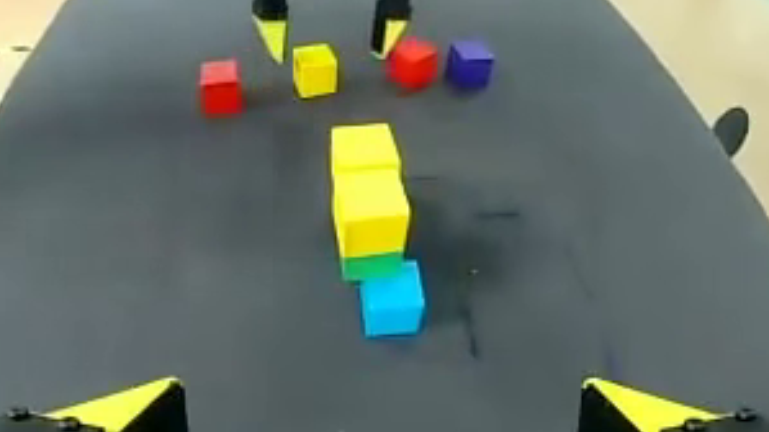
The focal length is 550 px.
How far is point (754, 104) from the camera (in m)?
2.016
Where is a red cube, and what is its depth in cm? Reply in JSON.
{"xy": [217, 81], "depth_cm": 39.2}
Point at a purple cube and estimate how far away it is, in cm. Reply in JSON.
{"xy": [469, 68], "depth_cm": 45.6}
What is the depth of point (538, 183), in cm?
39.6
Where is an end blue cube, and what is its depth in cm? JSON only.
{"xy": [394, 299], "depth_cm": 28.2}
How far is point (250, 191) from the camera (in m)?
0.360
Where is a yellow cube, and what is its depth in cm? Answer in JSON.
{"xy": [371, 204], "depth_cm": 24.4}
